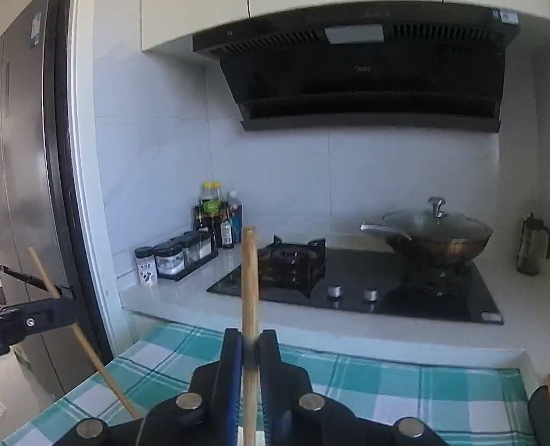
Tell me the distance between the camera and the surface at (356, 151). -> 1081 mm.
Please compute the straight-line distance between the surface at (409, 339) and the surface at (183, 211). -> 853 mm.
How far is the surface at (344, 372) from where the picture was taken? -> 560 mm.
